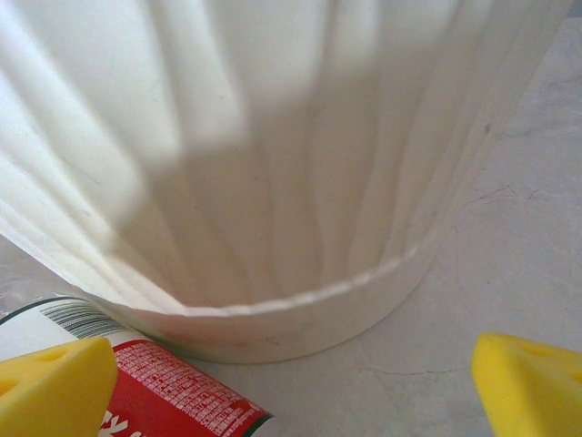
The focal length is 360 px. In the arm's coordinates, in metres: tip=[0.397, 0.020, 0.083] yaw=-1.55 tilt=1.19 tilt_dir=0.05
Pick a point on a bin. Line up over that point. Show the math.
Bin: at (272, 182)
Where the gripper would land: (305, 420)
Error right in the picture ≈ -0.001 m
Error up in the picture ≈ 0.017 m
Picture right, in the arm's axes = (cos(yaw), sin(yaw)) = (cos(-1.55), sin(-1.55)) = (0.021, -1.000)
Picture up, in the arm's axes = (-sin(yaw), cos(yaw)) = (1.000, 0.021)
Move = error right * picture right + error up * picture up = -0.001 * (0.021, -1.000) + 0.017 * (1.000, 0.021) = (0.017, 0.001) m
New position = tip + move = (0.397, 0.020) + (0.017, 0.001) = (0.414, 0.021) m
Distance to move = sqrt(0.017^2 + 0.001^2) = 0.017 m
Lined up before moving (within 0.02 m)? 0.017 < 0.02, so yes
